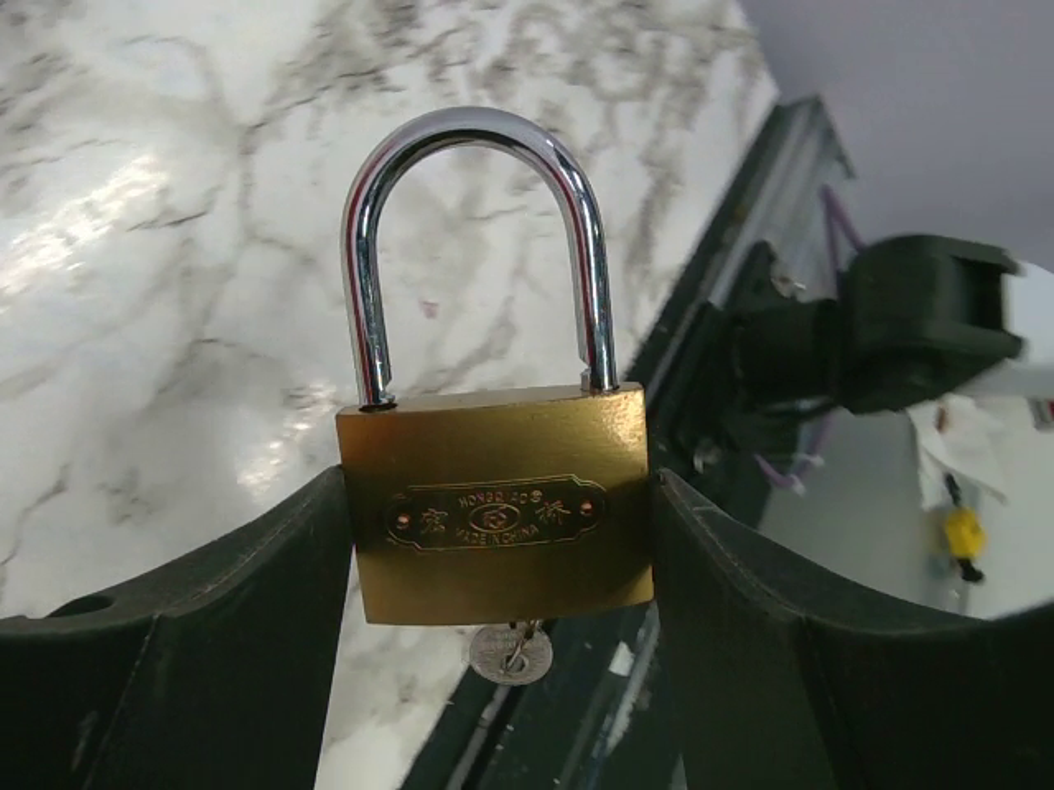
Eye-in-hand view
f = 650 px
the brass padlock estimated length - 0.109 metres
the brass padlock - width - 0.055 metres
depth to the brass padlock - 0.137 metres
the silver shackle z distance from camera - 0.129 metres
